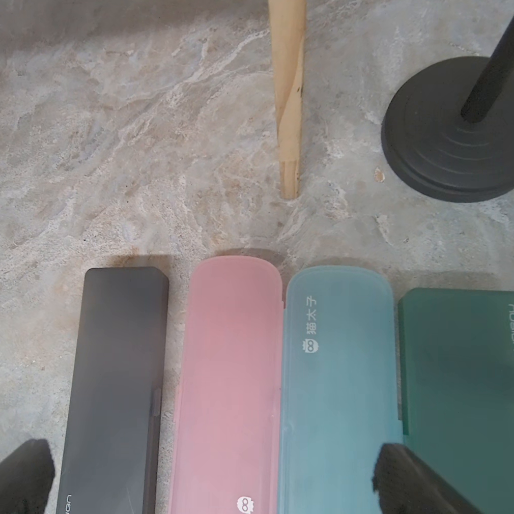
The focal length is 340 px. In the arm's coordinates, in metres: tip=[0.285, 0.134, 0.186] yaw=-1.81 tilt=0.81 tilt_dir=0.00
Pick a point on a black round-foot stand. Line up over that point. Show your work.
Black round-foot stand: at (458, 161)
Going straight down, the gripper lands at: (268, 410)
Offset right in the picture ≈ 0.147 m
Offset up in the picture ≈ 0.164 m
Picture right, in the arm's axes = (cos(yaw), sin(yaw)) = (cos(-1.81), sin(-1.81)) = (-0.237, -0.972)
Picture up, in the arm's axes = (-sin(yaw), cos(yaw)) = (0.972, -0.237)
Move = offset right × picture right + offset up × picture up = 0.147 × (-0.237, -0.972) + 0.164 × (0.972, -0.237) = (0.125, -0.182) m
Goal = tip + move = (0.285, 0.134) + (0.125, -0.182) = (0.410, -0.048) m
Length of the move = √(0.125² + (-0.182)²) = 0.221 m
Lined up before the move (within 0.02 m)? 0.221 ≥ 0.02, so no
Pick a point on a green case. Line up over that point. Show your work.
Green case: at (472, 409)
Going straight down, the gripper lands at: (268, 410)
Offset right in the picture ≈ 0.126 m
Offset up in the picture ≈ 0.004 m
Picture right, in the arm's axes = (cos(yaw), sin(yaw)) = (cos(-1.81), sin(-1.81)) = (-0.237, -0.972)
Picture up, in the arm's axes = (-sin(yaw), cos(yaw)) = (0.972, -0.237)
Move = offset right × picture right + offset up × picture up = 0.126 × (-0.237, -0.972) + 0.004 × (0.972, -0.237) = (-0.026, -0.123) m
Goal = tip + move = (0.285, 0.134) + (-0.026, -0.123) = (0.259, 0.011) m
Length of the move = √((-0.026)² + (-0.123)²) = 0.126 m
Lined up before the move (within 0.02 m)? 0.126 ≥ 0.02, so no
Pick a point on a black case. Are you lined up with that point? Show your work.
Black case: at (109, 464)
Going straight down, the gripper lands at: (268, 410)
Offset right in the picture ≈ -0.118 m
Offset up in the picture ≈ -0.038 m
Picture right, in the arm's axes = (cos(yaw), sin(yaw)) = (cos(-1.81), sin(-1.81)) = (-0.237, -0.972)
Picture up, in the arm's axes = (-sin(yaw), cos(yaw)) = (0.972, -0.237)
Move = offset right × picture right + offset up × picture up = -0.118 × (-0.237, -0.972) + (-0.038) × (0.972, -0.237) = (-0.009, 0.124) m
Goal = tip + move = (0.285, 0.134) + (-0.009, 0.124) = (0.276, 0.258) m
Length of the move = √((-0.009)² + 0.124²) = 0.124 m
Lined up (within 0.02 m)? 0.124 ≥ 0.02, so no
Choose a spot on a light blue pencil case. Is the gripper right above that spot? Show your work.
Light blue pencil case: at (340, 411)
Going straight down, the gripper lands at: (268, 410)
Offset right in the picture ≈ 0.048 m
Offset up in the picture ≈ 0.000 m
Picture right, in the arm's axes = (cos(yaw), sin(yaw)) = (cos(-1.81), sin(-1.81)) = (-0.237, -0.972)
Picture up, in the arm's axes = (-sin(yaw), cos(yaw)) = (0.972, -0.237)
Move = offset right × picture right + offset up × picture up = 0.048 × (-0.237, -0.972) + 0.000 × (0.972, -0.237) = (-0.011, -0.047) m
Goal = tip + move = (0.285, 0.134) + (-0.011, -0.047) = (0.274, 0.087) m
Length of the move = √((-0.011)² + (-0.047)²) = 0.048 m
Lined up (within 0.02 m)? 0.048 ≥ 0.02, so no
